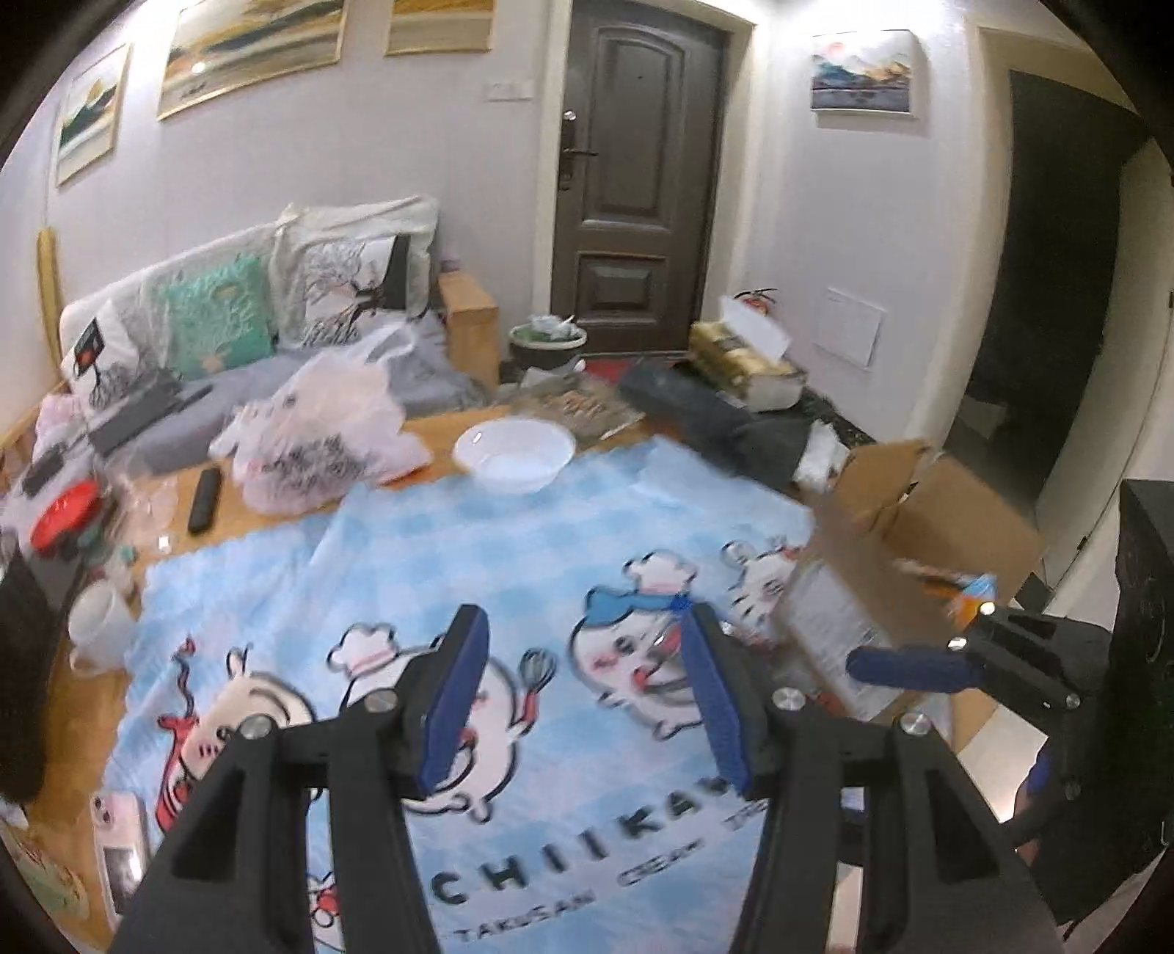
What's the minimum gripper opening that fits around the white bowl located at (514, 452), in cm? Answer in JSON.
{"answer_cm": 13.9}

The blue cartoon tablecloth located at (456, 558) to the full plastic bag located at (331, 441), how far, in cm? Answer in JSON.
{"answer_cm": 17.7}

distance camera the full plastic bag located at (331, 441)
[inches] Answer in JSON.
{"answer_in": 15.8}

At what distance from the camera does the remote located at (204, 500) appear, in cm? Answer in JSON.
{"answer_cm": 44.0}

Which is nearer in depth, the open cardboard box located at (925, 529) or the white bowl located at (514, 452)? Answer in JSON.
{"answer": "open cardboard box"}

